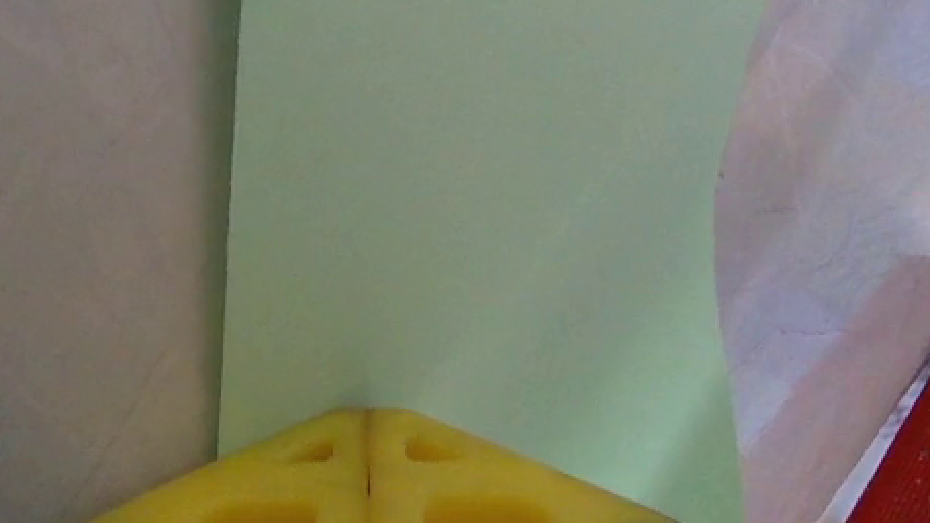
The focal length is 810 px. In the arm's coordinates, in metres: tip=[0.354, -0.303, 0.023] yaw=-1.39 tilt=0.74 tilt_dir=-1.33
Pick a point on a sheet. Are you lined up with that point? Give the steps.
Sheet: at (485, 127)
Where the gripper would land if it went straight down: (355, 443)
Gap right in the picture ~ 0.018 m
Gap up in the picture ~ 0.036 m
Picture right, in the arm's axes = (cos(yaw), sin(yaw)) = (cos(-1.39), sin(-1.39)) = (0.180, -0.984)
Picture up, in the arm's axes = (-sin(yaw), cos(yaw)) = (0.984, 0.180)
Move = gap right * picture right + gap up * picture up = 0.018 * (0.180, -0.984) + 0.036 * (0.984, 0.180) = (0.039, -0.011) m
Goal = tip + move = (0.354, -0.303) + (0.039, -0.011) = (0.393, -0.314) m
Length of the move = sqrt(0.039**2 + (-0.011)**2) = 0.041 m
Lined up (within 0.02 m)? 0.041 >= 0.02, so no
